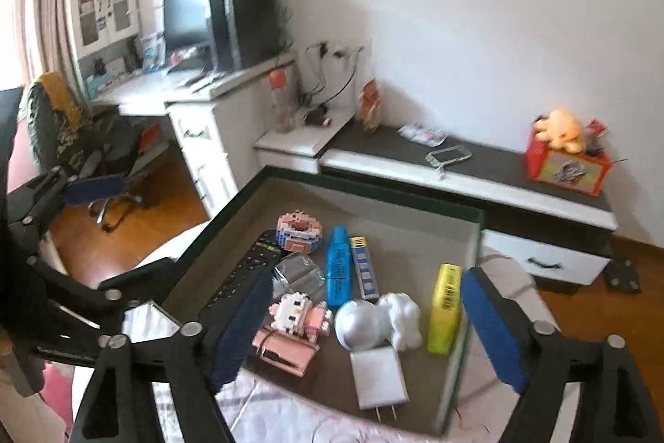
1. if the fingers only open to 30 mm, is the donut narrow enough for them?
Nope.
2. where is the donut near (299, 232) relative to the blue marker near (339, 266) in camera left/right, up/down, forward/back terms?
44 mm to the left, 32 mm up and 15 mm forward.
